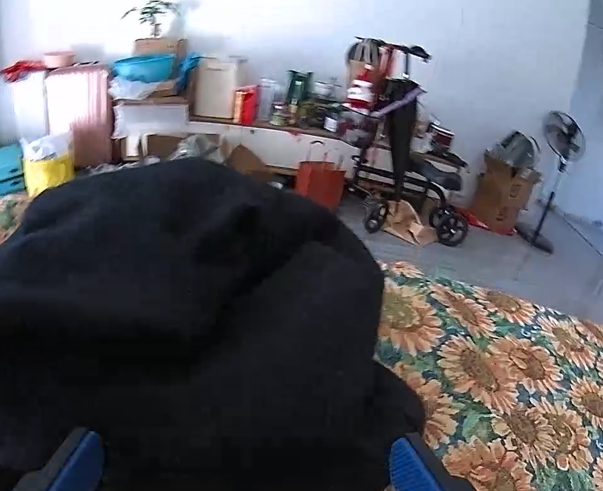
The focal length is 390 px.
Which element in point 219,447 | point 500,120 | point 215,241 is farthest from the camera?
point 500,120

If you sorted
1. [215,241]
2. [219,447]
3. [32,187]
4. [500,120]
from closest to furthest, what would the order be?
1. [219,447]
2. [215,241]
3. [32,187]
4. [500,120]

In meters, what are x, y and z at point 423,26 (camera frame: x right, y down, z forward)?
(0.856, -1.499, 2.255)

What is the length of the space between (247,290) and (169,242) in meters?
0.042

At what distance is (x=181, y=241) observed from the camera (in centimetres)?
16.7

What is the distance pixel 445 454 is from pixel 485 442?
1.42 inches

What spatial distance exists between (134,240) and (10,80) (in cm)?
263.7

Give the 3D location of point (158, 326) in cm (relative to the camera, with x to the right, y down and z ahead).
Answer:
(-5.0, 2.8, 12.9)

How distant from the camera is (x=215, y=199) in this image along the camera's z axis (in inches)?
7.97

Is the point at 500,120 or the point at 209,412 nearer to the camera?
the point at 209,412

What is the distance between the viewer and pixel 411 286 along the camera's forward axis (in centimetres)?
34.9

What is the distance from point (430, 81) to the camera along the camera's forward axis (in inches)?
95.75

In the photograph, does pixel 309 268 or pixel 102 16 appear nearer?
pixel 309 268

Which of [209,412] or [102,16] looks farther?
[102,16]

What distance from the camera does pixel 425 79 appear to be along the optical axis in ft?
7.940

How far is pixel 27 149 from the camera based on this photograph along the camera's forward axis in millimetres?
1697

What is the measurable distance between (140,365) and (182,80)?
2069 mm

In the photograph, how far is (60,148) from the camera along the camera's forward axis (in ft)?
6.002

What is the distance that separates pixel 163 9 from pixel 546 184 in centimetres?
308.3

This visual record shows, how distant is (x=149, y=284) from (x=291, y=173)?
6.937 ft

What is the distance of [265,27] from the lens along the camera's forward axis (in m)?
2.176

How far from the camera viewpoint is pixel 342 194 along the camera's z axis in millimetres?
2245

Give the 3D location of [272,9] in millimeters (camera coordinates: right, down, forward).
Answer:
(-117, -1491, 2130)
